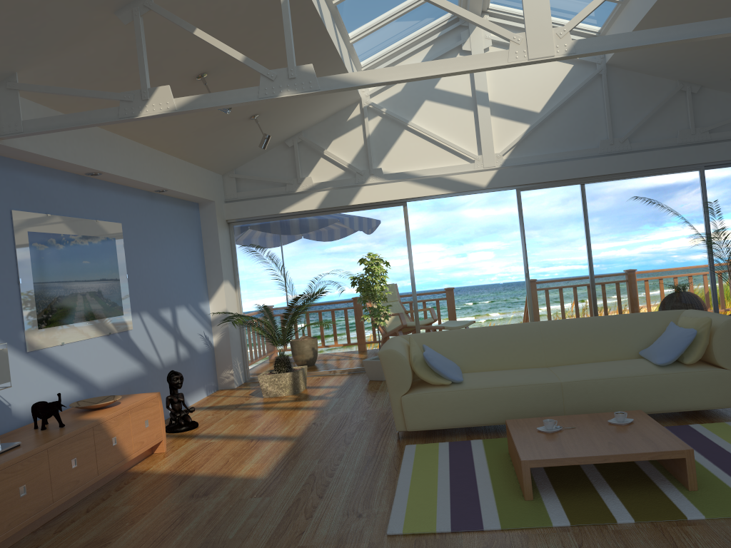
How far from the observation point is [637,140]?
7171 millimetres

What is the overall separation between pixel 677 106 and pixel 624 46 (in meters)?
4.37

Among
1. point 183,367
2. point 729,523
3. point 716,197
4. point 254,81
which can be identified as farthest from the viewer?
point 716,197

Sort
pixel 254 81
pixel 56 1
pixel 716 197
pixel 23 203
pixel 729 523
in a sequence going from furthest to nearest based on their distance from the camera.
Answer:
pixel 716 197 → pixel 254 81 → pixel 23 203 → pixel 56 1 → pixel 729 523

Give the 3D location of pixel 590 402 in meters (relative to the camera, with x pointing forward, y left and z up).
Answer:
(4.21, -1.49, -0.85)

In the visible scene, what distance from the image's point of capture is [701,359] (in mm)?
4540

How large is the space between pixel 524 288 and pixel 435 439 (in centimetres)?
987

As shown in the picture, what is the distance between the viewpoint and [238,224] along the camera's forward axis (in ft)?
25.5

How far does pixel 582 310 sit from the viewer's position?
725cm

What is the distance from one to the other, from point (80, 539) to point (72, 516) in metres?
0.40

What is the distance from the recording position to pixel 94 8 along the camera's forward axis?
11.8 ft

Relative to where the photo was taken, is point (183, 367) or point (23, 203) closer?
point (23, 203)

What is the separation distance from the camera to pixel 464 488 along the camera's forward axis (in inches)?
131

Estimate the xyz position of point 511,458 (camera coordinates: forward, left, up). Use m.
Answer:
(3.69, -0.85, -1.08)

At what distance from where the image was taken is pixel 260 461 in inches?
169

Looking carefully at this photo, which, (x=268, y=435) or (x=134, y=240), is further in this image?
(x=134, y=240)

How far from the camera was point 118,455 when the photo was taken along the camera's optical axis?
13.6ft

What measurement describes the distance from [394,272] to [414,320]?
610 millimetres

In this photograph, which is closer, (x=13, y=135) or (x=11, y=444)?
(x=11, y=444)

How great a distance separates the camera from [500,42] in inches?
289

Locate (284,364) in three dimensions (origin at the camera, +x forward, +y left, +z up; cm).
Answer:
(668, 85, -95)

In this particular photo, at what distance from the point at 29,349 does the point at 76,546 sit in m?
1.55

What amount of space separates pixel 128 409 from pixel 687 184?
20.4ft
